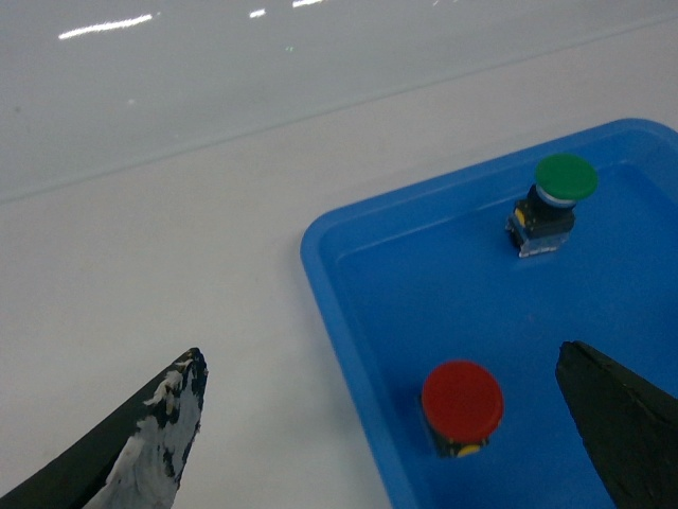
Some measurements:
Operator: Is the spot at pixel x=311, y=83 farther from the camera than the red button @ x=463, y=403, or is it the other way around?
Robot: The spot at pixel x=311, y=83.
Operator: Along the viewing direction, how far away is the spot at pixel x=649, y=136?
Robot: Around 36 centimeters.
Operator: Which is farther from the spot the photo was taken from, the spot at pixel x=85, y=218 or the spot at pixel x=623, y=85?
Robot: The spot at pixel x=623, y=85.
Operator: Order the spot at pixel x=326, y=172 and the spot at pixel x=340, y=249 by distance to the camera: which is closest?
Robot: The spot at pixel x=340, y=249.
